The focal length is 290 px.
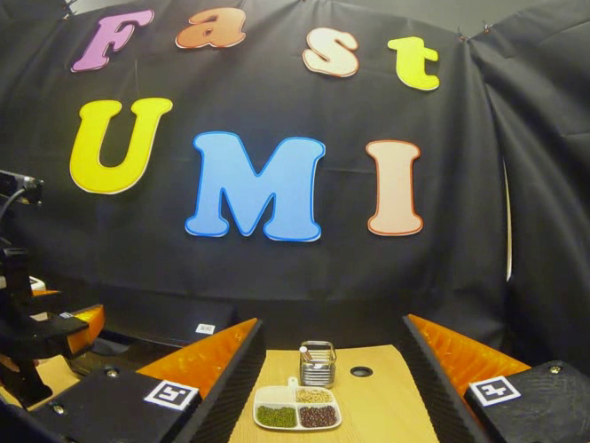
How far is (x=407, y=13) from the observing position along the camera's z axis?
89.0 cm

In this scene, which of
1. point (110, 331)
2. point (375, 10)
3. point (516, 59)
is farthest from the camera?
point (375, 10)

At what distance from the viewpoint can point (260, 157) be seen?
2.421ft

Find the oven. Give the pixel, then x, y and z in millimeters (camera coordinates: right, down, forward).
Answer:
(176, 319), at (-227, 208, 476)

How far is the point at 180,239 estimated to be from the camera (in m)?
0.72

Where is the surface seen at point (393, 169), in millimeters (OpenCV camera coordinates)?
(282, -170, 775)

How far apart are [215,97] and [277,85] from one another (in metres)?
0.19

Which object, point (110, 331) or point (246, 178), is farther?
point (246, 178)

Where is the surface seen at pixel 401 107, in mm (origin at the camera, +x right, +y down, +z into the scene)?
(335, -412, 802)

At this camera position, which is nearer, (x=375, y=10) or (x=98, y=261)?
(x=98, y=261)

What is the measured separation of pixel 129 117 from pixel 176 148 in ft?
0.71

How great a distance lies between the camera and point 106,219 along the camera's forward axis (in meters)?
0.70

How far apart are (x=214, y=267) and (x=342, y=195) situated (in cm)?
40.6

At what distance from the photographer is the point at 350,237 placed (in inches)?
29.70

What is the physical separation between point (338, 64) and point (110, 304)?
0.99m

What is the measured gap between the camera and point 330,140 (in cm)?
76.4

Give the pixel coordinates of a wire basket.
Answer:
[318, 361]

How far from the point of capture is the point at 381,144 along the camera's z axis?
779 millimetres

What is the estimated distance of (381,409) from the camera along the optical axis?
422mm
